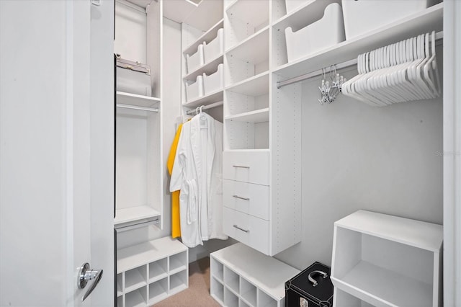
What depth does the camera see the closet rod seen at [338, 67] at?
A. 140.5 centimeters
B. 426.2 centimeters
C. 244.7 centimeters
A.
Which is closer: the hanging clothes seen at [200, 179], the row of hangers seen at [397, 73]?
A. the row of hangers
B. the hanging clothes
A.
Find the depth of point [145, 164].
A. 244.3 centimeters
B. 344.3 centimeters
A.
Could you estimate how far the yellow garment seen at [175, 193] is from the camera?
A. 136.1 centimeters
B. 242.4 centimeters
B.
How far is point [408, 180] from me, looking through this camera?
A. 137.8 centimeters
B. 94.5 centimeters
A.
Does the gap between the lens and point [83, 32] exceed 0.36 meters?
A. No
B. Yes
B.
